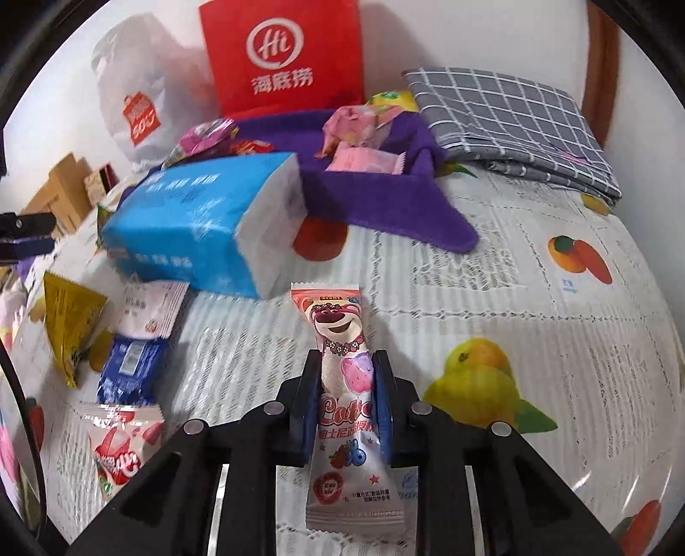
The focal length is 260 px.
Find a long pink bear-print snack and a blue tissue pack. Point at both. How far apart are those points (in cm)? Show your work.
Long pink bear-print snack: at (358, 369), depth ≈ 10.3 cm
Blue tissue pack: at (217, 224), depth ≈ 11.7 cm
Difference across the image ≈ 9.4 cm
Depth difference = 11.7 − 10.3 = 1.4 cm
Straight-line distance = √(difference across the image² + depth difference²) = √(9.4² + 1.4²) = 9.5 cm
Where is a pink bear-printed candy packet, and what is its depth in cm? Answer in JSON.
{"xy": [353, 491], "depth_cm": 7.3}
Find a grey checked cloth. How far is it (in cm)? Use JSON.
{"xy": [524, 128], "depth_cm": 26.0}
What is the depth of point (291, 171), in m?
0.161
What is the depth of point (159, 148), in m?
0.334
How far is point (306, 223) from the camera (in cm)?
19.6
